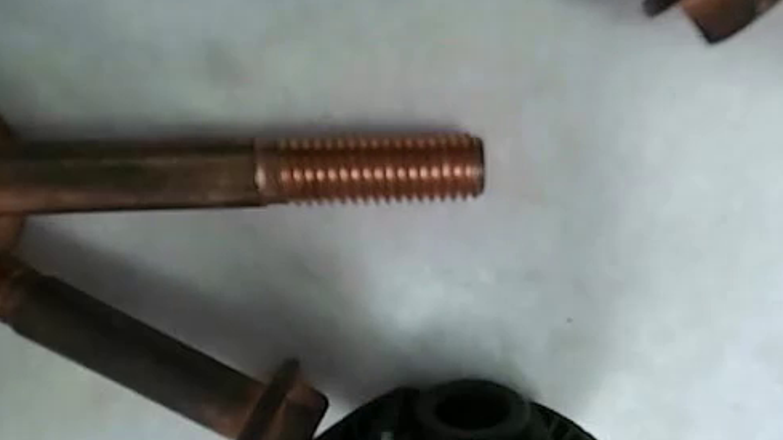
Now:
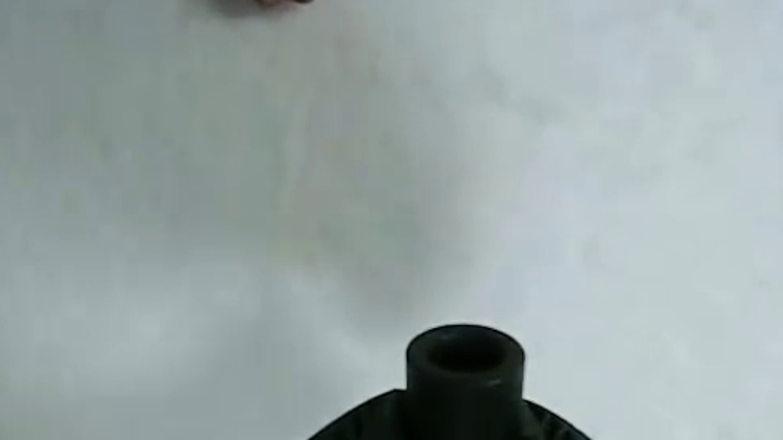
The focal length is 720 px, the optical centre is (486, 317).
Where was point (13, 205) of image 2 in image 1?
out of view
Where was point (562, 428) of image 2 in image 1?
on the gripper
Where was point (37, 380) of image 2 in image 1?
out of view
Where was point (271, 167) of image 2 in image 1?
out of view
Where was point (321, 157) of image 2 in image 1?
out of view
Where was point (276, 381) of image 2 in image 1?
out of view
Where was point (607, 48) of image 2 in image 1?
out of view
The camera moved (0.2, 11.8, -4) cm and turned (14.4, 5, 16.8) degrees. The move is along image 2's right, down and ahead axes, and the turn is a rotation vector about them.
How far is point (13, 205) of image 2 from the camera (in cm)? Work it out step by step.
Same point in image 1: out of view, so can't triangulate
Estimated depth ≈ 14.1 cm
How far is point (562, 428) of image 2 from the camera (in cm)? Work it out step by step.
Same point in image 1: it moves with the camera, so can't triangulate
Estimated depth ≈ 12.2 cm
